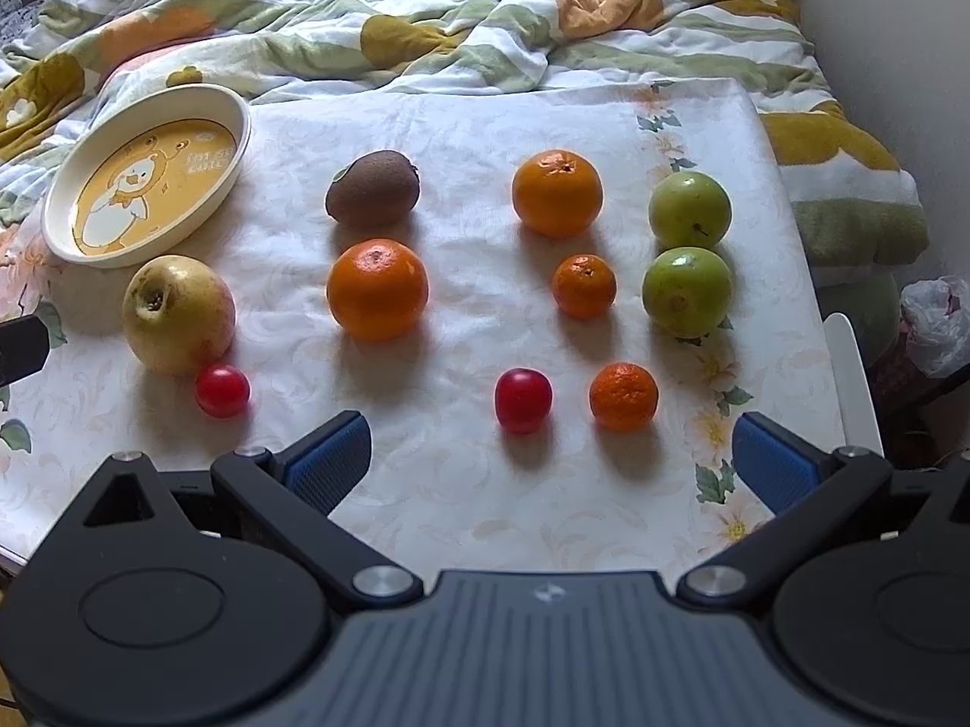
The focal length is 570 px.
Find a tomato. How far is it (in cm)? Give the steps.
Location: (522, 398)
Edges: (518, 436), (526, 368)
Size in pixels = sqrt((526 - 518)**2 + (436 - 368)**2) = 68 px
Physical size ~ 3.5 cm
Distance = focal length * physical size / size in pixels = 570 * 3.5 / 68 = 29.3 cm
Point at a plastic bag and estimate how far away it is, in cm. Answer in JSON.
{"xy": [940, 325], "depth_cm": 66.0}
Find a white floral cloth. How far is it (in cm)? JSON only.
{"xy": [464, 135], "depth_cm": 41.9}
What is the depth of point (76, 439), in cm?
25.1
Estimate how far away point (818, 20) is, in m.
1.078
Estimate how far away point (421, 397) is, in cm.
29.5
